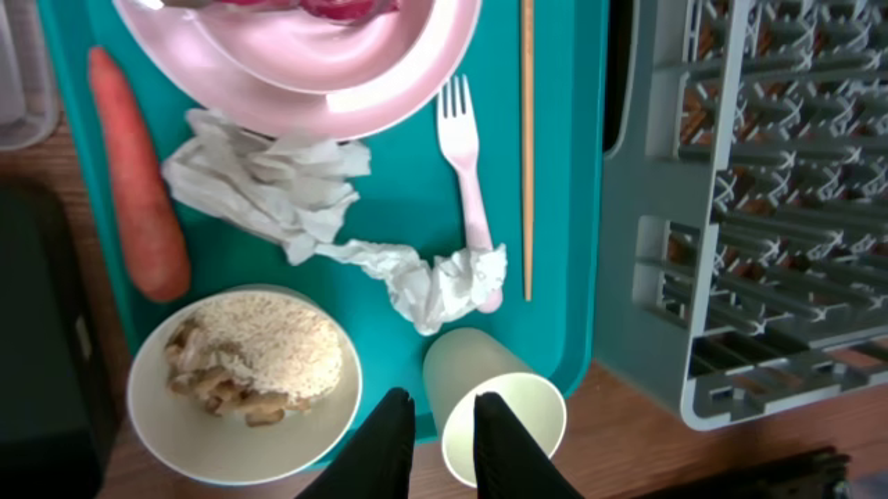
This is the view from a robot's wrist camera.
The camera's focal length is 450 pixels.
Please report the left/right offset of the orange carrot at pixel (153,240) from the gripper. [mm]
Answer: Should be 150 millimetres to the left.
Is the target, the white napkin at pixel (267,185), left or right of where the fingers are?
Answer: The white napkin at pixel (267,185)? left.
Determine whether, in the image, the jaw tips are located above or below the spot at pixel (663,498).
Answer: In the image, the jaw tips are above the spot at pixel (663,498).
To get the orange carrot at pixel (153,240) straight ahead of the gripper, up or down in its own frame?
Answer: Move down.
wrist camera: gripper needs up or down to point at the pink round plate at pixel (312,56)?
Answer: Up, in its own frame.
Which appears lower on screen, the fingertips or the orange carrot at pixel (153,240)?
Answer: In the 2D image, the fingertips appear lower than the orange carrot at pixel (153,240).
